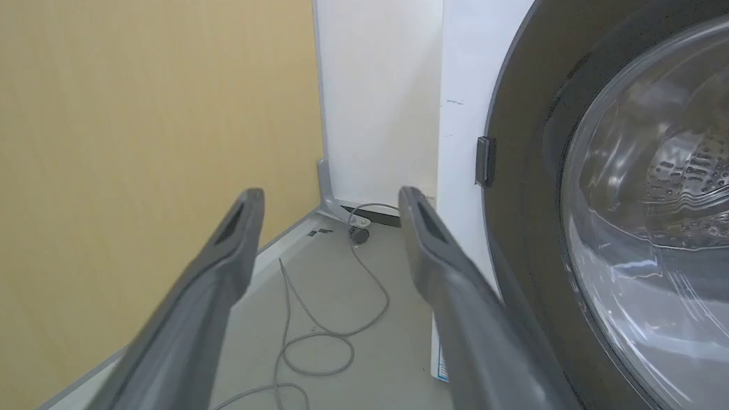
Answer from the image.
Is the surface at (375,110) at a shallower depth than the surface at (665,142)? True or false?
false
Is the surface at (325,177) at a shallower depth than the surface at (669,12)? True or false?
false
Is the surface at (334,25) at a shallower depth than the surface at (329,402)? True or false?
false
